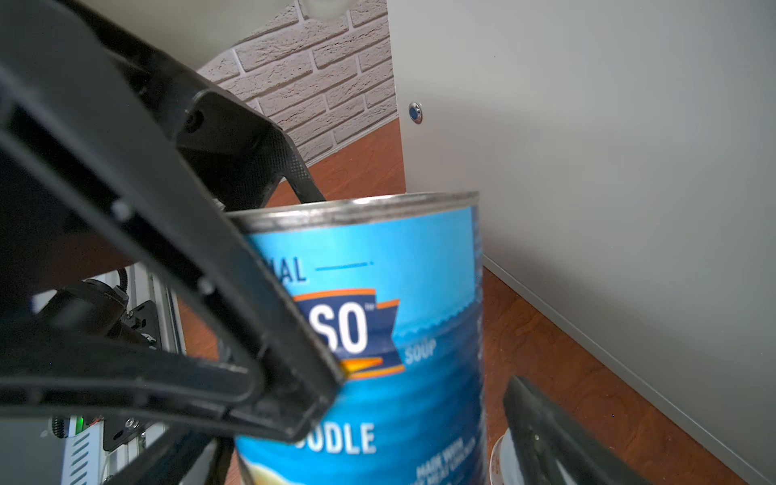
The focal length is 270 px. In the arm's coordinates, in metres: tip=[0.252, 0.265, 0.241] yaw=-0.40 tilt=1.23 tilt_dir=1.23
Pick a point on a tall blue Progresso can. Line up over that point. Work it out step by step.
Tall blue Progresso can: at (376, 263)
Going straight down, the gripper lands at: (368, 392)
Offset right in the image ~ 0.012 m
Offset up in the image ~ 0.004 m
Image right, in the arm's axes = (cos(yaw), sin(yaw)) = (cos(-0.40), sin(-0.40)) = (0.921, -0.389)
Image up, in the arm's axes = (-sin(yaw), cos(yaw)) = (0.389, 0.921)
Move = offset right * image right + offset up * image up = 0.012 * (0.921, -0.389) + 0.004 * (0.389, 0.921) = (0.013, -0.001) m
Target = tip + move = (0.252, 0.265) + (0.013, -0.001) = (0.265, 0.264) m
Length of the move = sqrt(0.013**2 + (-0.001)**2) = 0.013 m
Lined up before moving (within 0.02 m)? 0.013 < 0.02, so yes
